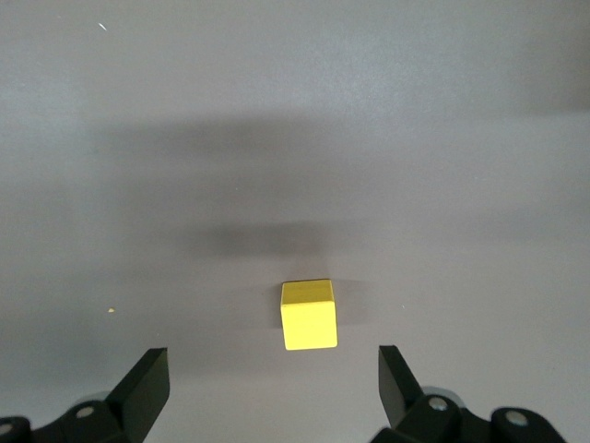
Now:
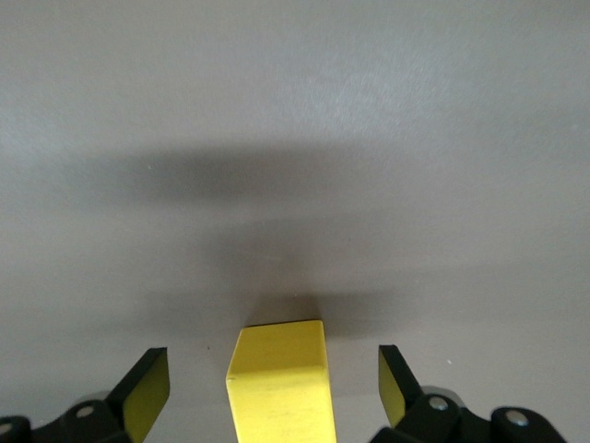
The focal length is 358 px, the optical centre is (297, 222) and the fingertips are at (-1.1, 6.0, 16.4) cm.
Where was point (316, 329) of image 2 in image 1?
[328, 284]
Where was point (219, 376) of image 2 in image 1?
[272, 311]
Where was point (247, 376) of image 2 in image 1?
[292, 305]
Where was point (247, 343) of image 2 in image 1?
[288, 291]
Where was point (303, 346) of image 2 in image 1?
[321, 292]
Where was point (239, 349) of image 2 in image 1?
[284, 293]
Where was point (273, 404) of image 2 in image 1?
[305, 319]
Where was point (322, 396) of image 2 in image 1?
[331, 316]
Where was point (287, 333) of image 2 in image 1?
[311, 285]
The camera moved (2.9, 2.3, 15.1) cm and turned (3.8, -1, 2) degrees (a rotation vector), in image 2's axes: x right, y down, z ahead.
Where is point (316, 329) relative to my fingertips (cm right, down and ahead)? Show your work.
Same point in image 1: (328, 284)
Lens distortion: small
Corrected for the turn = (328, 284) rotated by (-3.8, 1, -2) degrees = (337, 308)
Disparity in x = 337 - 316 = 21 px
Pixels from centre = 337 - 297 = 40 px
Depth = (focal length * move right - pixels from centre * move ahead) / disparity = (358 * 2.9 - 40 * 15.1) / 21 = (1038.2 - 604) / 21 = 434.2 / 21 = 20.7 cm
Right of the camera = (x - centre x) * depth / focal length = (316 - 297) * 20.7 / 358 = 1.1 cm
Down from the camera = (y - centre y) * depth / focal length = (329 - 222) * 20.7 / 358 = 6.2 cm
From the fingertips = (right, down, depth) - fingertips = (1.1, 6.2, 20.7) - (-1.1, 6.0, 16.4) = (2.2, 0.2, 4.3) cm
Would closing now pinch that exact spot? no
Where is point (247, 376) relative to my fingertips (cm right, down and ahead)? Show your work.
Same point in image 1: (292, 305)
Lens distortion: small
Corrected for the turn = (292, 305) rotated by (-3.8, 1, -2) degrees = (302, 330)
Disparity in x = 302 - 247 = 55 px
Pixels from centre = 302 - 297 = 5 px
Depth = (focal length * move right - pixels from centre * move ahead) / disparity = (358 * 2.9 - 5 * 15.1) / 55 = (1038.2 - 75.5) / 55 = 962.7 / 55 = 17.5 cm
Right of the camera = (x - centre x) * depth / focal length = (247 - 297) * 17.5 / 358 = -2.4 cm
Down from the camera = (y - centre y) * depth / focal length = (376 - 222) * 17.5 / 358 = 7.5 cm
From the fingertips = (right, down, depth) - fingertips = (-2.4, 7.5, 17.5) - (-1.1, 6.0, 16.4) = (-1.3, 1.5, 1.1) cm
Would closing now pinch that exact spot? maybe
